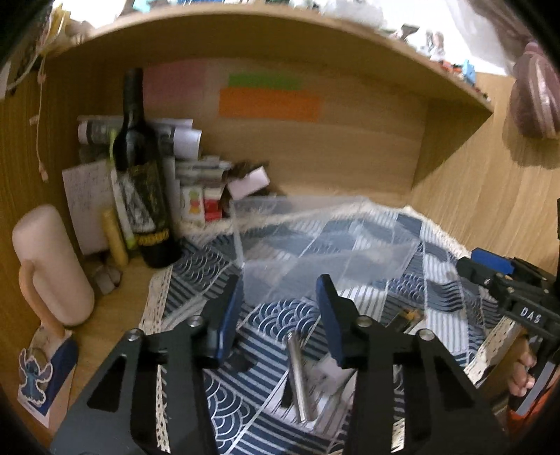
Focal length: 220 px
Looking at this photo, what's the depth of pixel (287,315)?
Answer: 24.0 cm.
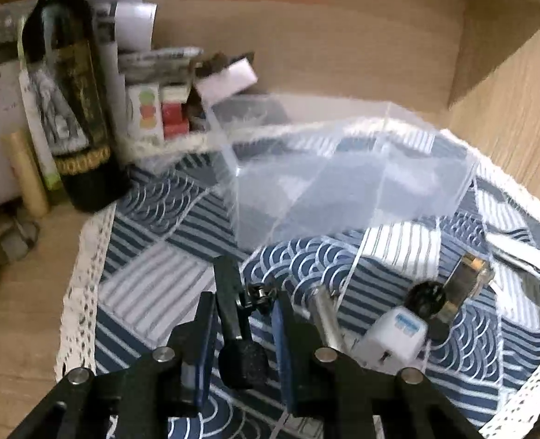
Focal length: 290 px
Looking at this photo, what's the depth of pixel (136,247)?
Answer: 20.5 cm.
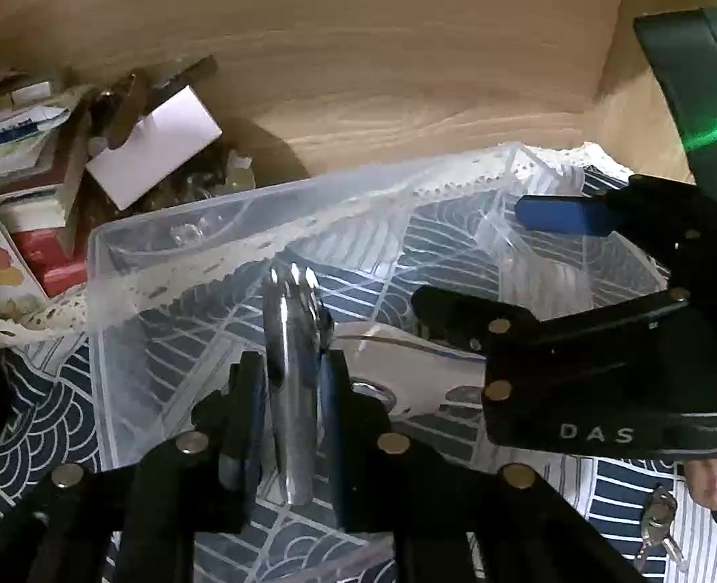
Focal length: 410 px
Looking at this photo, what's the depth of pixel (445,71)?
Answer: 30.2 cm.
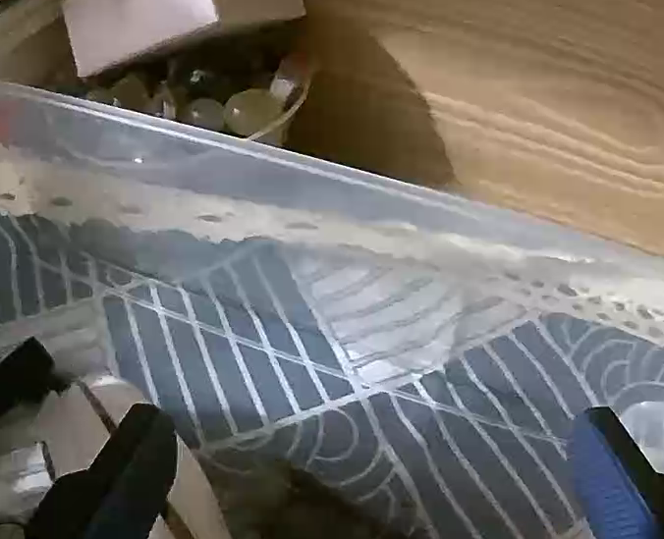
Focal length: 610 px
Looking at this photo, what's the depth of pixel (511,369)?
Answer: 19.7 cm.
